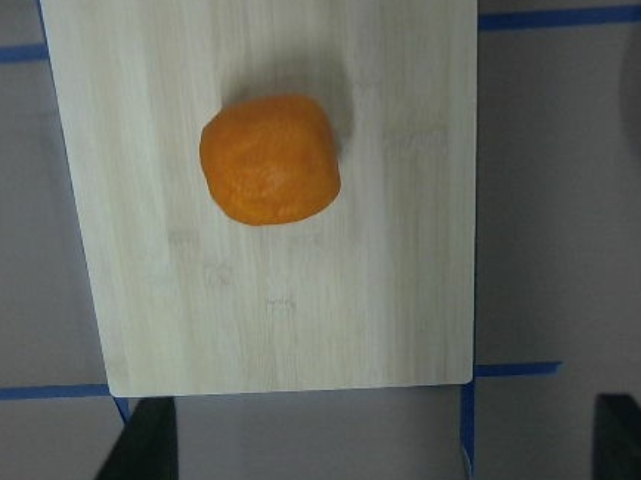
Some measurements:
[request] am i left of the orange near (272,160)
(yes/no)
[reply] no
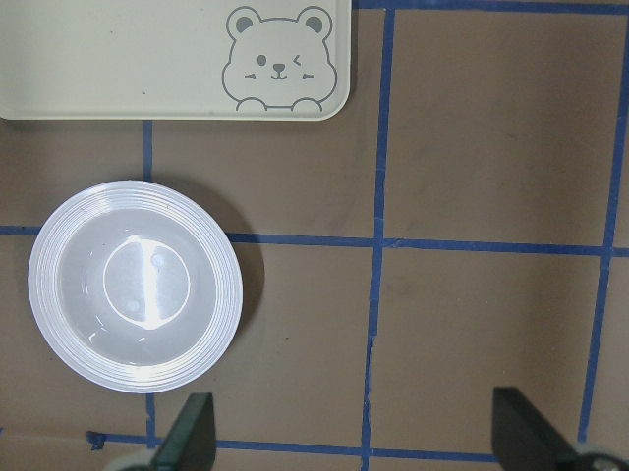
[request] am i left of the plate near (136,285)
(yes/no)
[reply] no
